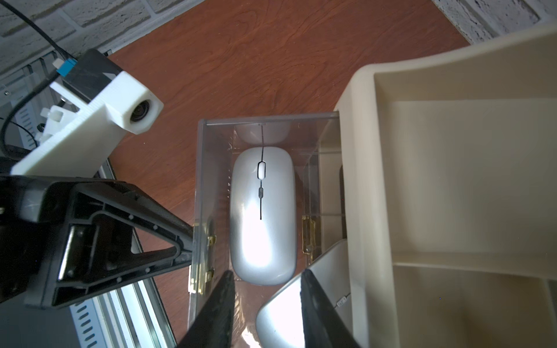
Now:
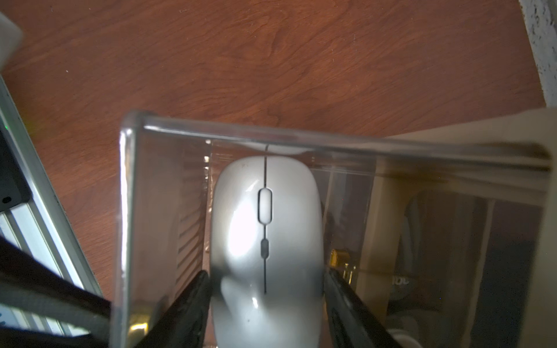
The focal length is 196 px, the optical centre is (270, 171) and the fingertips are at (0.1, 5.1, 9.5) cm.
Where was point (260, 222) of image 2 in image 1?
[258, 178]
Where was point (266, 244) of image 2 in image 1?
[261, 190]
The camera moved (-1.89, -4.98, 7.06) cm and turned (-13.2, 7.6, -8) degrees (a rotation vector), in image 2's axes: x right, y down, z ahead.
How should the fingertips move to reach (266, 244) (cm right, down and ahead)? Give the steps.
In image 1: (261, 190)
Lens distortion: small
With the camera's turn undone = (261, 190) rotated by (13.2, -7.6, 8) degrees = (235, 141)
Shift in y = 141 - 244 = -103 px
Pixels from centre = 141 - 171 = -30 px
Depth = (focal length * move down - pixels from centre * move ahead) / shift = (196 * (-4.98) - (-30) * 7.06) / (-103) = (-976.08 - (-211.8)) / (-103) = -764.28 / (-103) = 7.4 cm
Right of the camera ~ -0.2 cm
Down from the camera ~ 2.6 cm
From the fingertips = (right, down, depth) - fingertips = (-0.2, 2.6, 7.4) - (0.1, 5.1, 9.5) = (-0.3, -2.5, -2.1) cm
Is that point where the fingertips would close? no
